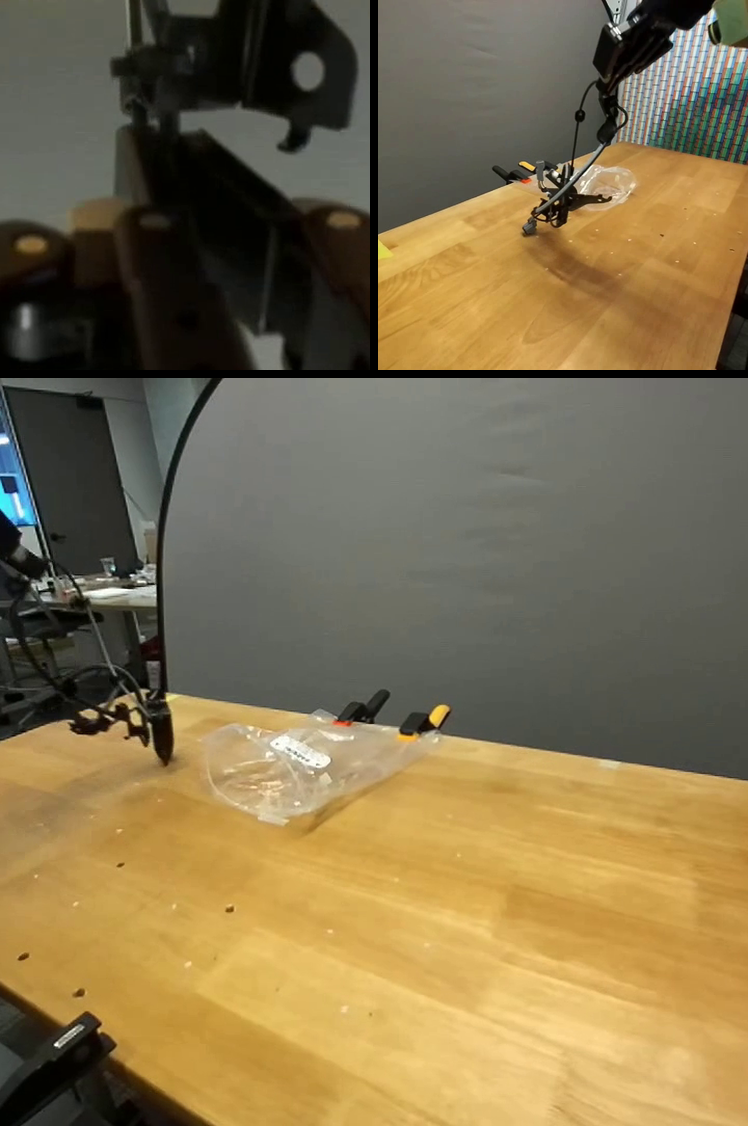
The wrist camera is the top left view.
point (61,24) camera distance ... 94.5 centimeters
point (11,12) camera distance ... 94.3 centimeters
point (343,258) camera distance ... 12.2 centimeters
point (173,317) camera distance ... 10.0 centimeters
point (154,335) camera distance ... 9.7 centimeters
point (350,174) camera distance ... 90.5 centimeters
